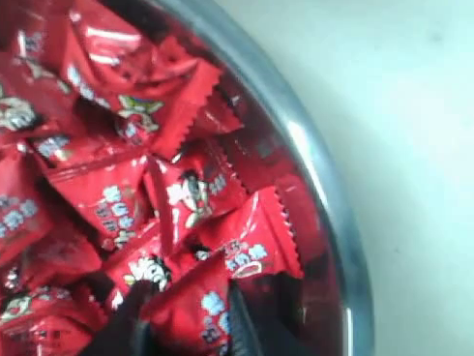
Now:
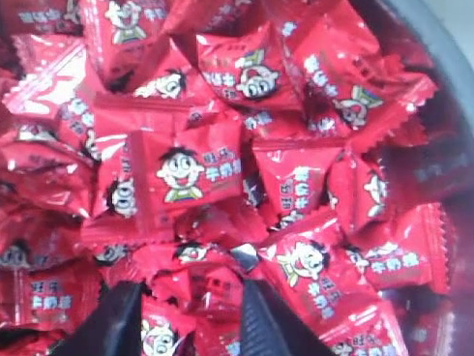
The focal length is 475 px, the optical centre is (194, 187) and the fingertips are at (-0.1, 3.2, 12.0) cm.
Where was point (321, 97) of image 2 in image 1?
[104, 107]
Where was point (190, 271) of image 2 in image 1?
[2, 334]
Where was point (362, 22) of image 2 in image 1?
[111, 14]
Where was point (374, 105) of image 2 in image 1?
[155, 109]
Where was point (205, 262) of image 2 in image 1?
[25, 317]
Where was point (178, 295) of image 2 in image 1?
out of view
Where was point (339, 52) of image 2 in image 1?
[94, 57]
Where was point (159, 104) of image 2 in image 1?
out of view
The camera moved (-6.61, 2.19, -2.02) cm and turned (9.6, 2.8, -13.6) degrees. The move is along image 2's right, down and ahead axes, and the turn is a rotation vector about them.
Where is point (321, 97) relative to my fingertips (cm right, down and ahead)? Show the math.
Match in image 1: (104, 107)
Lens distortion: small
Corrected for the turn = (104, 107) rotated by (-9.6, -2.8, 13.6) degrees = (94, 165)
Parallax in x = 94 - 321 = -227 px
Pixels from centre = 94 - 194 = -100 px
Depth = (focal length × move right - pixels from centre × move ahead) / parallax = (475 × (-6.61) - (-100) × (-2.02)) / (-227) = (-3139.75 - 202) / (-227) = -3341.75 / (-227) = 14.7 cm
Right of the camera = (x - centre x) × depth / focal length = (321 - 194) × 14.7 / 475 = 3.9 cm
Down from the camera = (y - centre y) × depth / focal length = (97 - 187) × 14.7 / 475 = -2.8 cm
From the fingertips = (right, down, depth) - fingertips = (3.9, -2.8, 14.7) - (-0.1, 3.2, 12.0) = (4.0, -6.0, 2.7) cm
Between the fingers? no
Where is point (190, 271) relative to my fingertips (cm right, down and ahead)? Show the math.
Match in image 1: (2, 334)
Lens distortion: small
Corrected for the turn = (2, 334) rotated by (-9.6, -2.8, 13.6) degrees = (-80, 373)
Parallax in x = -80 - 190 = -270 px
Pixels from centre = -80 - 194 = -274 px
Depth = (focal length × move right - pixels from centre × move ahead) / parallax = (475 × (-6.61) - (-274) × (-2.02)) / (-270) = (-3139.75 - 553.48) / (-270) = -3693.23 / (-270) = 13.7 cm
Right of the camera = (x - centre x) × depth / focal length = (190 - 194) × 13.7 / 475 = -0.1 cm
Down from the camera = (y - centre y) × depth / focal length = (271 - 187) × 13.7 / 475 = 2.4 cm
From the fingertips = (right, down, depth) - fingertips = (-0.1, 2.4, 13.7) - (-0.1, 3.2, 12.0) = (0.0, -0.8, 1.7) cm
Between the fingers? no
